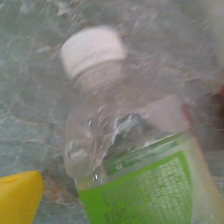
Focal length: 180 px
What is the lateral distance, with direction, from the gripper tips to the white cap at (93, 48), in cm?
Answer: About 1.8 centimetres to the left, I think.
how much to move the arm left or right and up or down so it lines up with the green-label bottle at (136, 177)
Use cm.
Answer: The move is 0.1 centimetres to the right and 2.3 centimetres up.
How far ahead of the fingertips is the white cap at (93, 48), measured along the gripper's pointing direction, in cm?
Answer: Approx. 1.7 centimetres.
